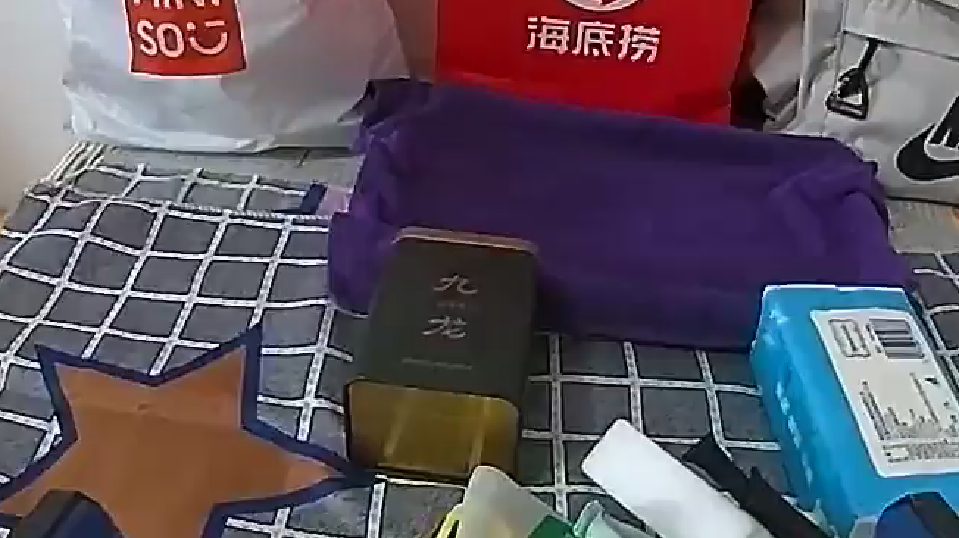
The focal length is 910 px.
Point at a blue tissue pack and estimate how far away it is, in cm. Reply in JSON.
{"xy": [880, 384], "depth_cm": 41.6}
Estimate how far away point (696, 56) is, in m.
0.649
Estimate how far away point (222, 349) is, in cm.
48.3
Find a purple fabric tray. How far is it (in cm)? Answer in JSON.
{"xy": [630, 207], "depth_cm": 62.3}
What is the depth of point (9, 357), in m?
0.446
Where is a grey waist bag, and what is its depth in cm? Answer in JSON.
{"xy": [953, 90], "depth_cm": 63.1}
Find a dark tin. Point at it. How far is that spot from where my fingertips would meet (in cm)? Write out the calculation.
Where the fingertips would meet: pixel (494, 477), depth: about 13.1 cm
Dark tin: pixel (441, 347), depth: about 41.0 cm
Ahead = object depth - fingertip depth = 41.0 - 13.1 = 27.9 cm
Right of the fingertips: about -2.5 cm
Down from the fingertips: about 1.3 cm
Total distance = sqrt(ahead^2 + right^2 + down^2) = sqrt(27.9^2 + (-2.5)^2 + 1.3^2) = 28.0 cm
